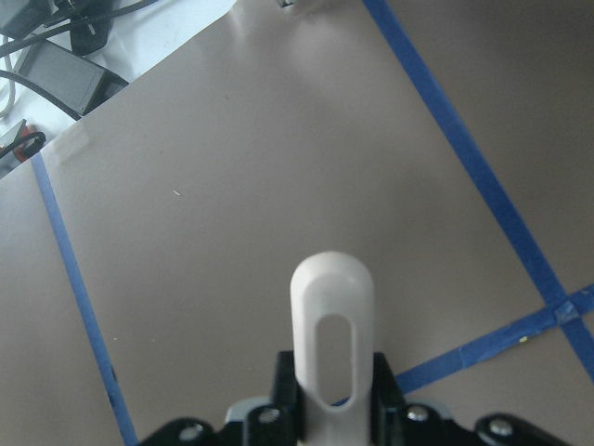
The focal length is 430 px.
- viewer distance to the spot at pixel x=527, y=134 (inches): 8.2
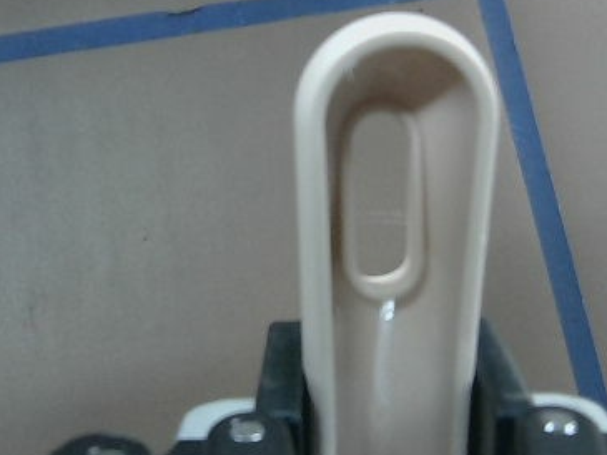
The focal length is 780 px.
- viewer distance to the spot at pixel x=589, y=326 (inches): 10.4
